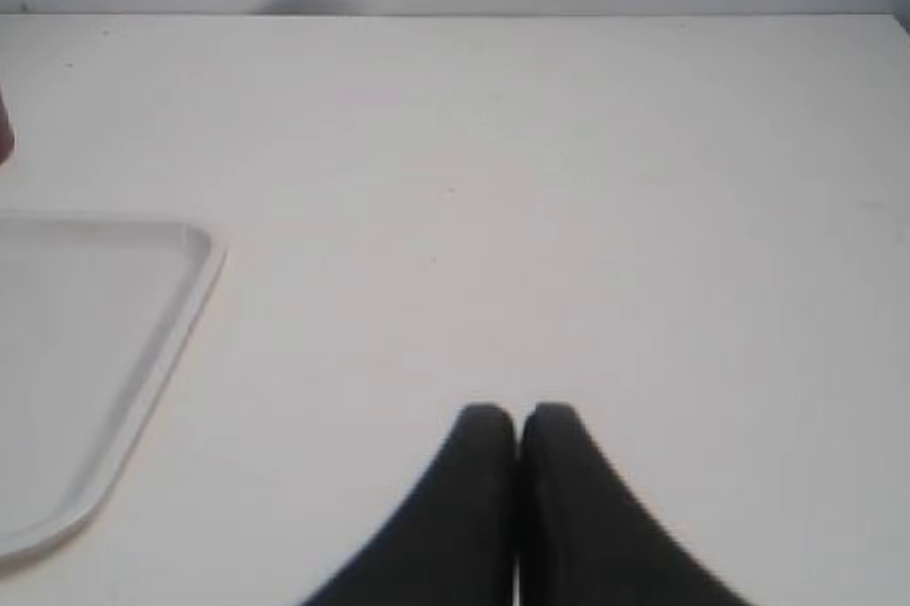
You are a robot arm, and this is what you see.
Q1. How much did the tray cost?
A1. Can't tell from the photo.

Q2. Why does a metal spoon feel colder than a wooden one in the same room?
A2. Metal conducts heat away from your hand faster than wood does.

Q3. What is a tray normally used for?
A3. It is normally used for holding or carrying things such as food and dishes.

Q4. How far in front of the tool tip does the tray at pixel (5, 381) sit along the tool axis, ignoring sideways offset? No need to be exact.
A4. approximately 25cm

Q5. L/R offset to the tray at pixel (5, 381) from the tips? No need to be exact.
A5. 19cm left

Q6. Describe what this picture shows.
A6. A dark two-fingered gripper points over a mostly empty white surface, with part of a pale tray on the left and a bit of a reddish object at the left edge.

